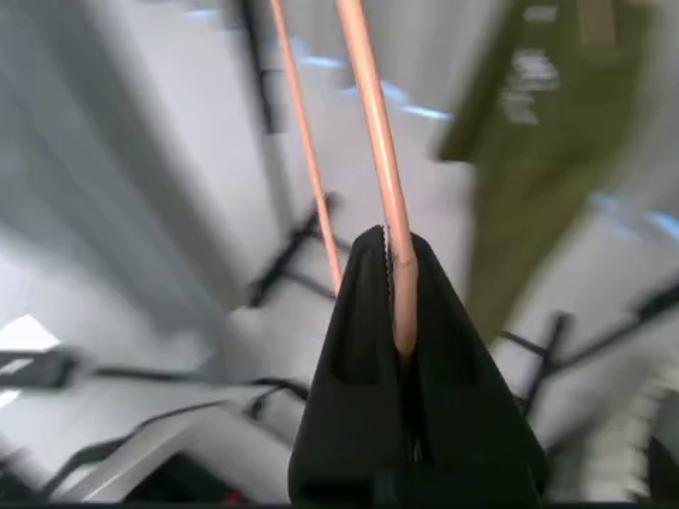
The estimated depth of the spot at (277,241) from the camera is 131.7 centimetres.
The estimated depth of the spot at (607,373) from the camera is 111.8 centimetres.
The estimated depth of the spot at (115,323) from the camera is 118.1 centimetres.
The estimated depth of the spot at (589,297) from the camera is 120.5 centimetres.
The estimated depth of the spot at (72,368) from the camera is 111.9 centimetres.
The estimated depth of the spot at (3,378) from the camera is 107.9 centimetres.
